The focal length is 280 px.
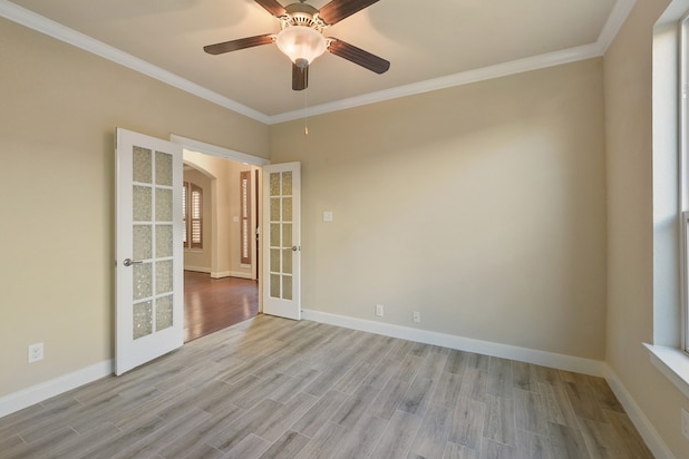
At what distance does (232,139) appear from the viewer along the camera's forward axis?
357 cm

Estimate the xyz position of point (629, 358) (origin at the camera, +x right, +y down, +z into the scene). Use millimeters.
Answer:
(1966, 890, 1939)

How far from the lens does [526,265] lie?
2.63 m

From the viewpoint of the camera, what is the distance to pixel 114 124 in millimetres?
2489

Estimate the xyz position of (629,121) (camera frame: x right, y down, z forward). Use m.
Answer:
(1.94, -0.73, 1.91)

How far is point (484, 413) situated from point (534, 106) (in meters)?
2.62

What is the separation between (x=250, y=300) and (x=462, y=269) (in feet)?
11.6

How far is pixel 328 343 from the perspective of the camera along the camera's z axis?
310 centimetres

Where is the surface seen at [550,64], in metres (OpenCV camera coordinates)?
(1.84, -1.48, 2.51)

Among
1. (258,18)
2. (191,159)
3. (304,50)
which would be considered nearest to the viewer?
(304,50)

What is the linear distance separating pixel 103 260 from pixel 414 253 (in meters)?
2.94

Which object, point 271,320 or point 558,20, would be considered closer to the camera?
point 558,20

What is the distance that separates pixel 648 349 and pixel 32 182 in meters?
4.15

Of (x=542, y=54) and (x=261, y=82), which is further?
(x=261, y=82)

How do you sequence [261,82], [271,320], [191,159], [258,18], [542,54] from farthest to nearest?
[191,159] > [271,320] > [261,82] > [542,54] > [258,18]

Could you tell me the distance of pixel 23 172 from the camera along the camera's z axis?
2012 millimetres

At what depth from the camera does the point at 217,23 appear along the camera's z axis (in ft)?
6.97

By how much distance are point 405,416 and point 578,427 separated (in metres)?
1.10

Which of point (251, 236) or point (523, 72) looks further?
point (251, 236)

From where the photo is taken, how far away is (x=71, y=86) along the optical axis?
2.24m

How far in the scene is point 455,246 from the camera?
2.91 m

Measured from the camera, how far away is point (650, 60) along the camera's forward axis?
5.38ft

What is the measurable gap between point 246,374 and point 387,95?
3.20m
